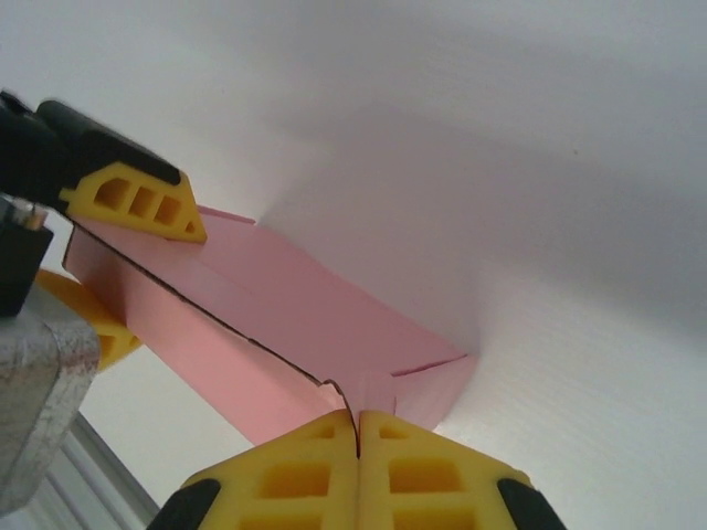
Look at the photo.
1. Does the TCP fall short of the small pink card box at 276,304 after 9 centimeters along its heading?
no
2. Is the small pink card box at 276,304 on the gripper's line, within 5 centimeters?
yes
